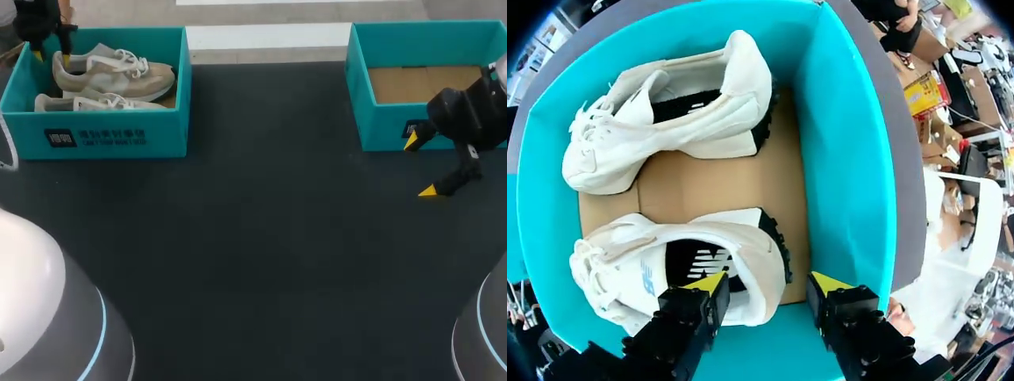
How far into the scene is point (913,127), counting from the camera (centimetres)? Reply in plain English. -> The depth is 23.7 cm.
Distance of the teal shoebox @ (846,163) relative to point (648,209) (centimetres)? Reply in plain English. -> About 22.1 cm apart.
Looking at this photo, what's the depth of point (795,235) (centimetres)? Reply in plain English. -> Somewhere near 21.0 cm.
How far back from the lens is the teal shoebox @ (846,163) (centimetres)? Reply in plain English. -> Close to 11.7 cm.
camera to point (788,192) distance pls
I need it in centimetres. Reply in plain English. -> Point (788,192) sits about 21.2 cm away.
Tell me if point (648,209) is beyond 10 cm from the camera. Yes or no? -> Yes
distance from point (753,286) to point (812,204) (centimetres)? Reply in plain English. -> Somewhere around 12.3 cm.
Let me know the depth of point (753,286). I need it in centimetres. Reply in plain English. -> Around 9.5 cm.
